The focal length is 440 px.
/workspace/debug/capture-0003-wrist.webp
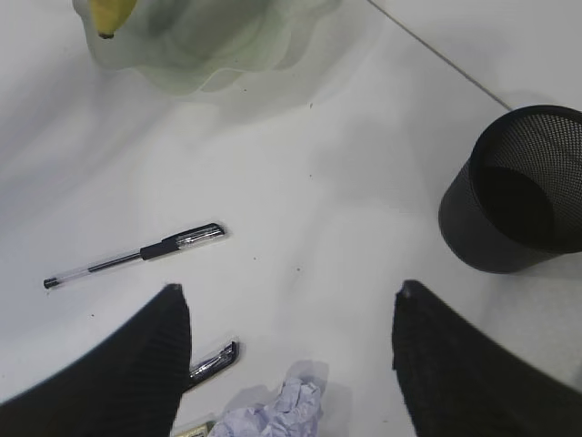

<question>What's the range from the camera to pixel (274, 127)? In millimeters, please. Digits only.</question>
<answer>386</answer>
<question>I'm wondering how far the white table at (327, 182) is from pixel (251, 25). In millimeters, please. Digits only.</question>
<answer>173</answer>
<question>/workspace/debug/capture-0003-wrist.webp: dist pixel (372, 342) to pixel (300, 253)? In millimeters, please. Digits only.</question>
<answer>85</answer>
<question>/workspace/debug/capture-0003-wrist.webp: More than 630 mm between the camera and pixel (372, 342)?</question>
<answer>Nope.</answer>
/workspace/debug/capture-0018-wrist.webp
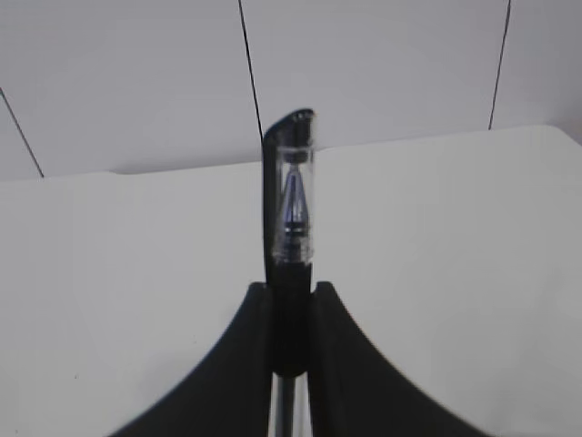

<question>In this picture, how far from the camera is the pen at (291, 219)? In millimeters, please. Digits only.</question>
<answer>110</answer>
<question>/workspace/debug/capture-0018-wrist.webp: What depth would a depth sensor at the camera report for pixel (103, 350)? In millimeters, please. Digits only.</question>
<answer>483</answer>
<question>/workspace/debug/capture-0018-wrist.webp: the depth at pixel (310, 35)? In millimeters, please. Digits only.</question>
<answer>657</answer>
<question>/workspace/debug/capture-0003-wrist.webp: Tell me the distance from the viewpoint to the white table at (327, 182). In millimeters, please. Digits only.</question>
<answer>366</answer>
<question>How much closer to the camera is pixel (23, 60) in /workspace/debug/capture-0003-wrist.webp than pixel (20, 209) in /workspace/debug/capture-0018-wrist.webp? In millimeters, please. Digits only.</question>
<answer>301</answer>
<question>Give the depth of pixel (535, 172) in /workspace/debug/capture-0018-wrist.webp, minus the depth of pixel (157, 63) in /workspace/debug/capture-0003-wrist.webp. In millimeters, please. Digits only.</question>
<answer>261</answer>
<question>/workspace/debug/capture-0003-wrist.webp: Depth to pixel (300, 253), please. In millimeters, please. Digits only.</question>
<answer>352</answer>
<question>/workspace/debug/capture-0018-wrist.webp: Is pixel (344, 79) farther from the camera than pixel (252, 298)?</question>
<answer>Yep.</answer>
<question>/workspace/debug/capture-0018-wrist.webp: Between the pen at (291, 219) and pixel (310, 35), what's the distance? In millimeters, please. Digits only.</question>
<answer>600</answer>
